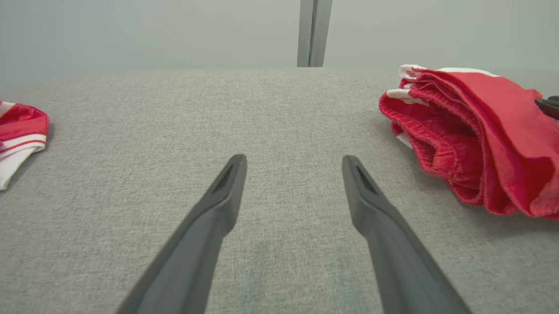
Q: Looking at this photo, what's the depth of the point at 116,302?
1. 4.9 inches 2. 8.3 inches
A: 1. 4.9 inches
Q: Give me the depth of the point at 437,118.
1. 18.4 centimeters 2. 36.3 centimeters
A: 1. 18.4 centimeters
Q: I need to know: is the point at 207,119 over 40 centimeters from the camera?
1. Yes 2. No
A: 2. No
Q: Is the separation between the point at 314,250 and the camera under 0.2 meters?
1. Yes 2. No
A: 1. Yes
